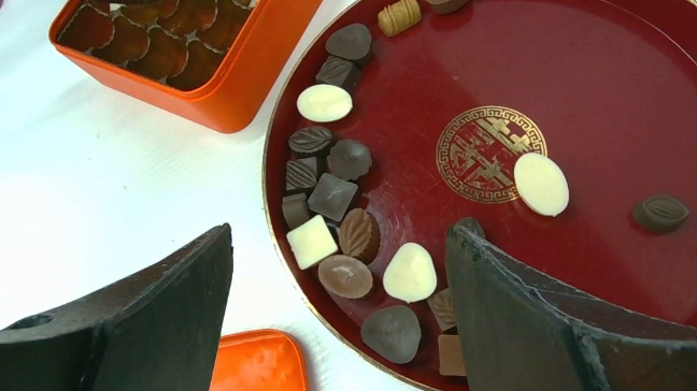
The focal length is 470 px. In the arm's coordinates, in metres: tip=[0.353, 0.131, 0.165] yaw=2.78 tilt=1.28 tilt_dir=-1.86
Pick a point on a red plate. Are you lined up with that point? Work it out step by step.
Red plate: at (583, 67)
Where the gripper would land, going straight down: (392, 294)
Gap right in the picture ≈ 0.134 m
Gap up in the picture ≈ 0.147 m
Picture right, in the arm's axes = (cos(yaw), sin(yaw)) = (cos(2.78), sin(2.78)) = (-0.935, 0.354)
Picture up, in the arm's axes = (-sin(yaw), cos(yaw)) = (-0.354, -0.935)
Move = gap right * picture right + gap up * picture up = 0.134 * (-0.935, 0.354) + 0.147 * (-0.354, -0.935) = (-0.177, -0.090) m
Goal = tip + move = (0.353, 0.131) + (-0.177, -0.090) = (0.176, 0.041) m
Length of the move = sqrt((-0.177)^2 + (-0.090)^2) = 0.199 m
Lined up (within 0.02 m)? 0.199 >= 0.02, so no
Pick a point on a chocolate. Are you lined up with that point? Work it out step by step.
Chocolate: at (389, 330)
Where the gripper would land, going straight down: (392, 294)
Gap right in the picture ≈ -0.003 m
Gap up in the picture ≈ -0.020 m
Picture right, in the arm's axes = (cos(yaw), sin(yaw)) = (cos(2.78), sin(2.78)) = (-0.935, 0.354)
Picture up, in the arm's axes = (-sin(yaw), cos(yaw)) = (-0.354, -0.935)
Move = gap right * picture right + gap up * picture up = -0.003 * (-0.935, 0.354) + (-0.020) * (-0.354, -0.935) = (0.010, 0.018) m
Goal = tip + move = (0.353, 0.131) + (0.010, 0.018) = (0.363, 0.149) m
Length of the move = sqrt(0.010^2 + 0.018^2) = 0.021 m
Lined up (within 0.02 m)? 0.021 >= 0.02, so no
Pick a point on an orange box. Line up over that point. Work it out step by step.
Orange box: at (222, 104)
Where the gripper would land, going straight down: (392, 294)
Gap right in the picture ≈ -0.116 m
Gap up in the picture ≈ 0.138 m
Picture right, in the arm's axes = (cos(yaw), sin(yaw)) = (cos(2.78), sin(2.78)) = (-0.935, 0.354)
Picture up, in the arm's axes = (-sin(yaw), cos(yaw)) = (-0.354, -0.935)
Move = gap right * picture right + gap up * picture up = -0.116 * (-0.935, 0.354) + 0.138 * (-0.354, -0.935) = (0.060, -0.170) m
Goal = tip + move = (0.353, 0.131) + (0.060, -0.170) = (0.413, -0.039) m
Length of the move = sqrt(0.060^2 + (-0.170)^2) = 0.180 m
Lined up before the move (within 0.02 m)? 0.180 >= 0.02, so no
